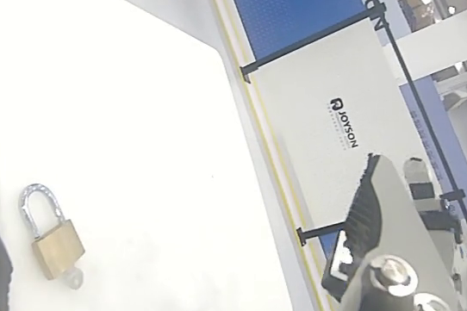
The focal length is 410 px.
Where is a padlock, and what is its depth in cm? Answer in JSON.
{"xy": [59, 248], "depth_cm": 35.1}
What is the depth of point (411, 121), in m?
2.805
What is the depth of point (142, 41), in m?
0.619
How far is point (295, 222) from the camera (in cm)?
324.4
